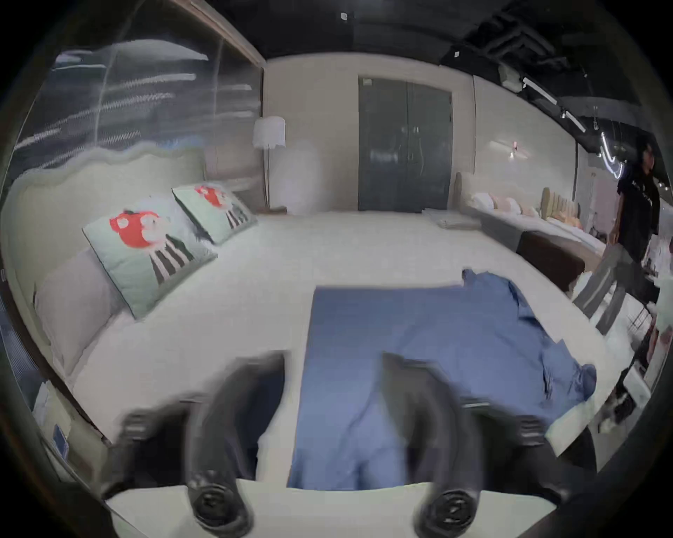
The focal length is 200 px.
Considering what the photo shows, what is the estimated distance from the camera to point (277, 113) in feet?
7.171

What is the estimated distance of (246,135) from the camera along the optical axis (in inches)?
75.54

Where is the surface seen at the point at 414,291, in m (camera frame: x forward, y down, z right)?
(0.500, 0.062, 0.205)

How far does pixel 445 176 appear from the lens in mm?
2549

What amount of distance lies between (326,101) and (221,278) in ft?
9.274

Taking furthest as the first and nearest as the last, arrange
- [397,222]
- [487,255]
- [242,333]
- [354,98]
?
[354,98]
[397,222]
[487,255]
[242,333]

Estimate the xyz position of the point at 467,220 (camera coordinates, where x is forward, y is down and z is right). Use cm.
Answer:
(108.6, -31.0, 84.4)

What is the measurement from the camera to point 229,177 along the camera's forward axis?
66.98 inches

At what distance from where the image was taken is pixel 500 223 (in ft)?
5.642

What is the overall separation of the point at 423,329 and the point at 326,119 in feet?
9.517

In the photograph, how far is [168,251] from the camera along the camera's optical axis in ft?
1.636

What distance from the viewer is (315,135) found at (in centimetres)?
235.4

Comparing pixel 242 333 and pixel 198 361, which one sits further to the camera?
pixel 242 333

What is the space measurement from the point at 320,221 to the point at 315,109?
222.0cm

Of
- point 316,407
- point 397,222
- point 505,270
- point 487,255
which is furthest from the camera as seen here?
point 397,222

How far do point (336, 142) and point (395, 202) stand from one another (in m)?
1.234

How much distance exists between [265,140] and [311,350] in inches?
85.92

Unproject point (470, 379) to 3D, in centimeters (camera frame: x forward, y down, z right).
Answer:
(25.8, 19.1, 23.0)

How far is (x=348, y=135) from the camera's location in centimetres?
236.1

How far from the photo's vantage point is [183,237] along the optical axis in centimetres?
57.9

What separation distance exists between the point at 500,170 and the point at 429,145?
4.717 feet

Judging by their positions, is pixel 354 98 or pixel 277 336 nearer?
pixel 277 336

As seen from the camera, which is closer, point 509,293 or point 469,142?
point 509,293
